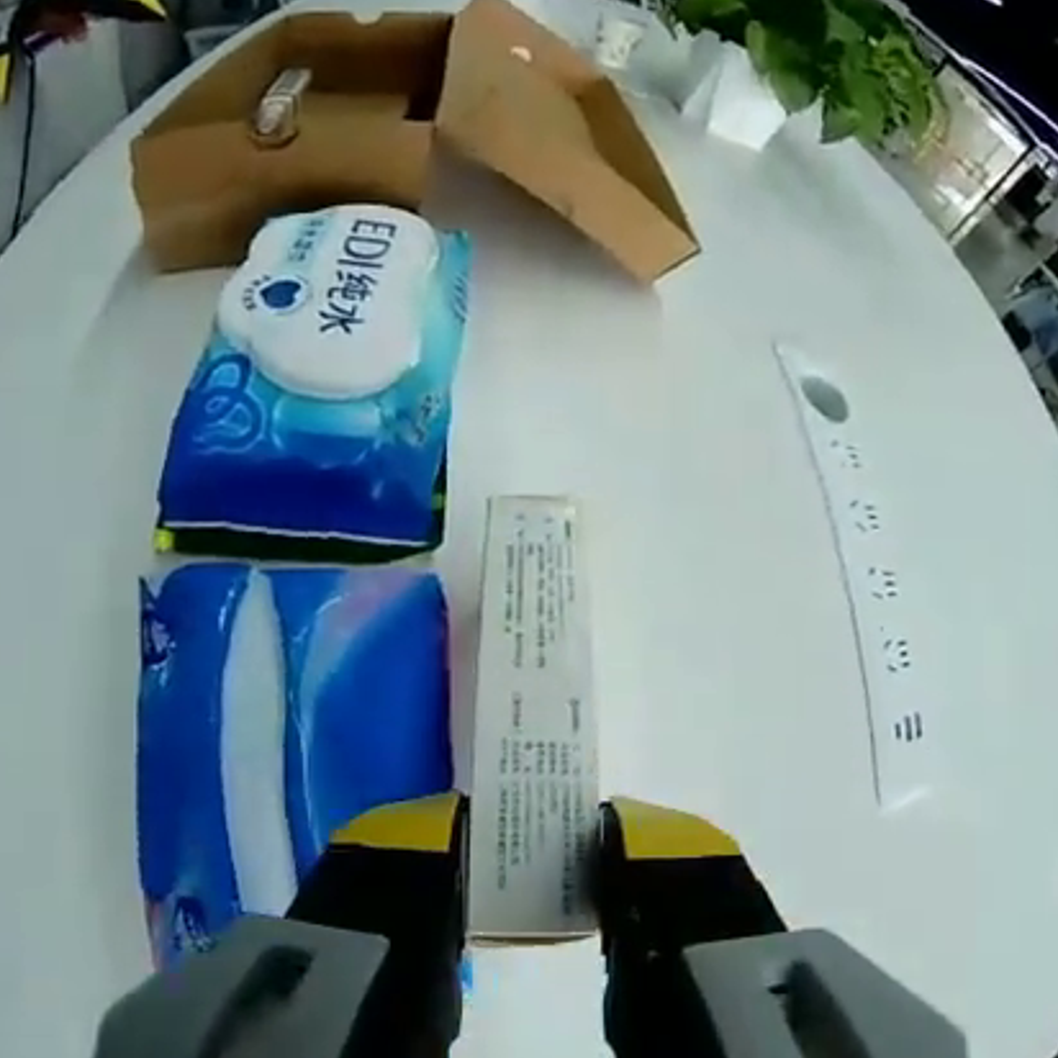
Is the white carton at [532, 823] small enough across to fit a 6.4 centimeters opening? yes
Between the white carton at [532, 823] and the blue wipes pack at [312, 424], which is at greater depth? the blue wipes pack
